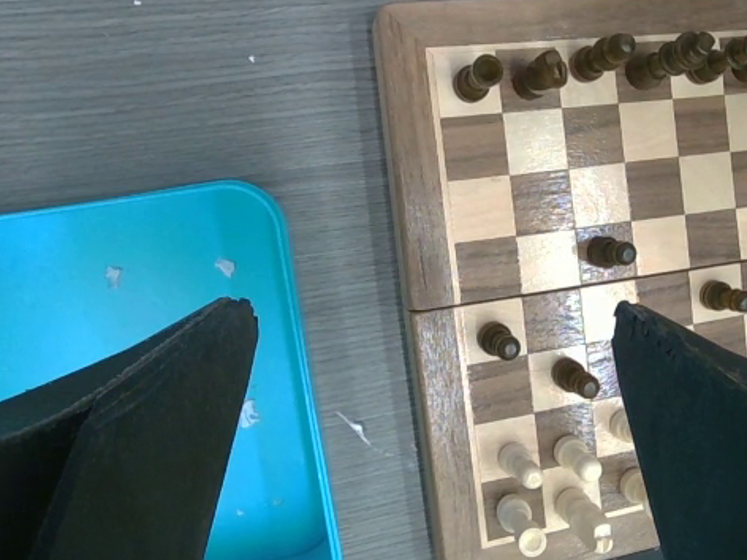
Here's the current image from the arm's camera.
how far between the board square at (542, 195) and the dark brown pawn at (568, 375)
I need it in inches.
3.5 inches

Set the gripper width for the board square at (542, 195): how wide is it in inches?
1.2 inches

